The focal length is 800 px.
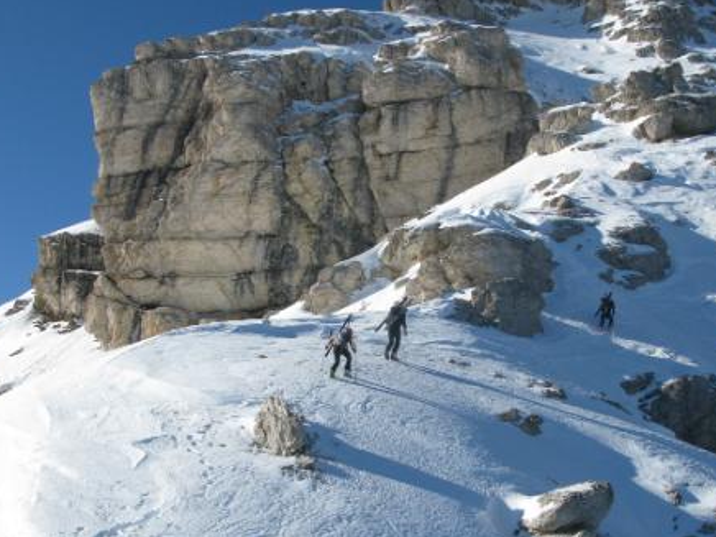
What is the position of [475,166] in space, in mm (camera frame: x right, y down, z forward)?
(8958, -7742, 61150)

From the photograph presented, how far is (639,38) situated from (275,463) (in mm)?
72224

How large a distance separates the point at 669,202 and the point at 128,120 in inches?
1790

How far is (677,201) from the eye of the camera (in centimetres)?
3711

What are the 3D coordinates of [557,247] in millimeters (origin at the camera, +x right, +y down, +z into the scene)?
(8041, -862, 32026)

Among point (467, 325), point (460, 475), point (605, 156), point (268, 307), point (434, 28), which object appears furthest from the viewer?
point (434, 28)

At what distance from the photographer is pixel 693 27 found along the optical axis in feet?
252

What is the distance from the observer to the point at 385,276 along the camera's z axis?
3379 centimetres

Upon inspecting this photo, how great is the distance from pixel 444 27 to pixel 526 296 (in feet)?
160

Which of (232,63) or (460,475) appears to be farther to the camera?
(232,63)

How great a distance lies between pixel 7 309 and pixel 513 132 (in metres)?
51.6

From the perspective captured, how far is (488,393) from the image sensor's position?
19.8 metres

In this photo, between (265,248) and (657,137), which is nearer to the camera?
(657,137)

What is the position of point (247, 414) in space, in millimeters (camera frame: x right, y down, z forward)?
(-2357, 3116, 17087)

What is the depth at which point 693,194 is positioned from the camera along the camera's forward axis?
37.6m

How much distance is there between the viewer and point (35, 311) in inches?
2988

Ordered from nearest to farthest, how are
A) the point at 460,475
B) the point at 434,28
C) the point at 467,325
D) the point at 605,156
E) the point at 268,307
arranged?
the point at 460,475 < the point at 467,325 < the point at 605,156 < the point at 268,307 < the point at 434,28

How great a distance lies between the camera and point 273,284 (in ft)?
195

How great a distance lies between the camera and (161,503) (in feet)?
44.5

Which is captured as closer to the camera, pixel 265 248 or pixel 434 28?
pixel 265 248

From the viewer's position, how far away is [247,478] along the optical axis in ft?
46.8

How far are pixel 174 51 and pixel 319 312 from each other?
43.1 meters

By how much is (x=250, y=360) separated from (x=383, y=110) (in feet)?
146
